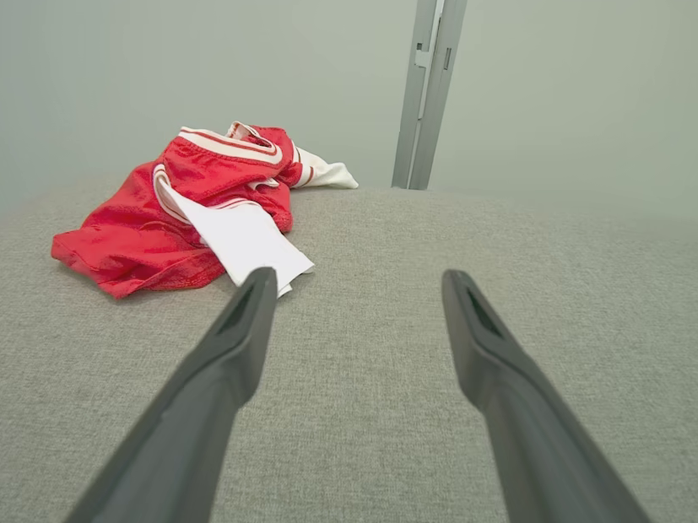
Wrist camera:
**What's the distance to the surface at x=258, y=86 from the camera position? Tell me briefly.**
Looking through the camera, the surface at x=258, y=86 is about 73.4 cm away.

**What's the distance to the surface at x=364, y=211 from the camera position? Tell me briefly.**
Looking through the camera, the surface at x=364, y=211 is about 42.2 cm away.

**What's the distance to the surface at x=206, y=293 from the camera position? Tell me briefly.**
Looking through the camera, the surface at x=206, y=293 is about 29.0 cm away.

